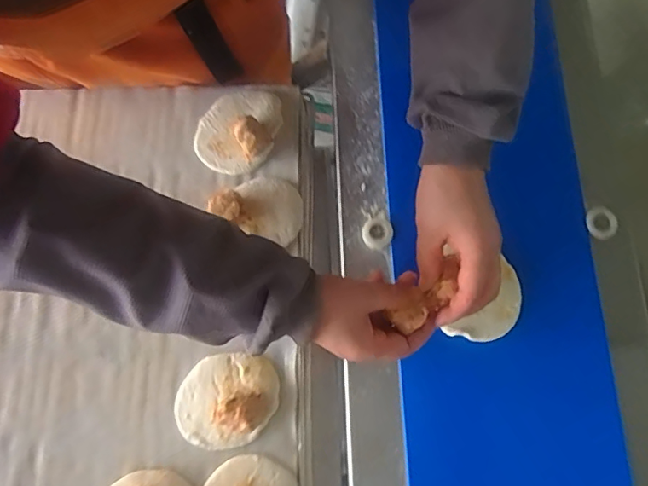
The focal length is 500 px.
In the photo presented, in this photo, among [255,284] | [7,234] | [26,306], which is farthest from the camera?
[26,306]

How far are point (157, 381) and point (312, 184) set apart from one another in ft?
0.854

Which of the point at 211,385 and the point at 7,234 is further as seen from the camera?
the point at 211,385

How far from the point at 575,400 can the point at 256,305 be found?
318 mm

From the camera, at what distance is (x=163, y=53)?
0.519 meters

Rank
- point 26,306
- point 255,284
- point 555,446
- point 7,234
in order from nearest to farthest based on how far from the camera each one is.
1. point 7,234
2. point 255,284
3. point 555,446
4. point 26,306

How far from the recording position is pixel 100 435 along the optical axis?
1.646 feet

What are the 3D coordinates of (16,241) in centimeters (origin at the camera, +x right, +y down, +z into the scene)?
(-19.6, -0.1, 32.1)

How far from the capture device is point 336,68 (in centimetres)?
58.3

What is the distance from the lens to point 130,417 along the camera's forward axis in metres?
0.504

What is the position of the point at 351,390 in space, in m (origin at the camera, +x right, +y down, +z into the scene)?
(0.026, 0.141, 0.479)

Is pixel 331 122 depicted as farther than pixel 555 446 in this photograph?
Yes

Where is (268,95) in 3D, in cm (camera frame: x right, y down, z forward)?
(-6.4, -16.9, 57.8)

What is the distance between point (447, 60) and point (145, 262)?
0.863 ft

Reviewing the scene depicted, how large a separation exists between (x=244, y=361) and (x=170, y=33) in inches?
13.34

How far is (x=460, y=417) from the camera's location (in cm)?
50.5

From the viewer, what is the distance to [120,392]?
51.0cm

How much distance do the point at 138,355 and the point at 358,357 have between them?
23.9 centimetres

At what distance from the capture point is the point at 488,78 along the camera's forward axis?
0.367 m

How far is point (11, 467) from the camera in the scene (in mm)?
494

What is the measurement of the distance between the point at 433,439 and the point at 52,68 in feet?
1.737

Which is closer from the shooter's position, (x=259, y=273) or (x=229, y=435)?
(x=259, y=273)

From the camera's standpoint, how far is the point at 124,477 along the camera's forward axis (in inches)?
18.79
